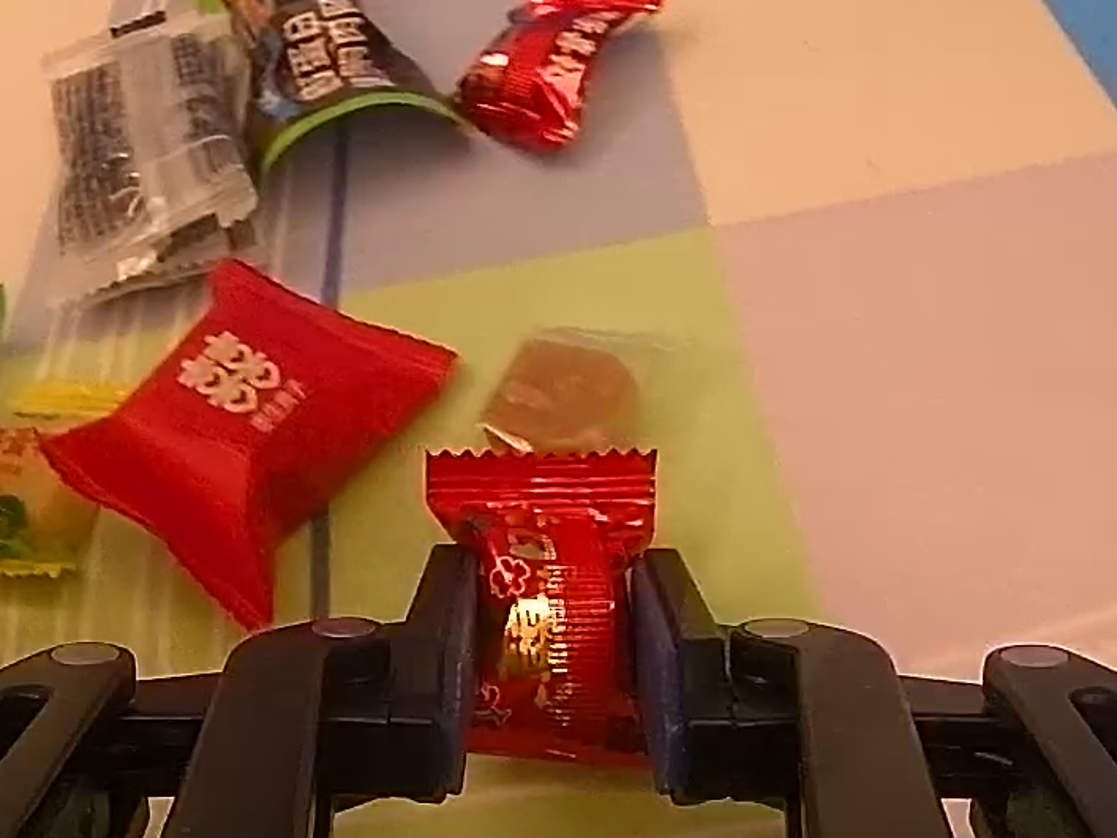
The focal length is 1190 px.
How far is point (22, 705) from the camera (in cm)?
8.3
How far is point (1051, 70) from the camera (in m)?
0.258
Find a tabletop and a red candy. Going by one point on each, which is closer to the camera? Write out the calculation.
Tabletop: at (953, 214), depth ≈ 22.9 cm
Red candy: at (553, 609), depth ≈ 13.2 cm
Compare the depths: 13.2 < 22.9
Answer: red candy
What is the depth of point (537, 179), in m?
0.250
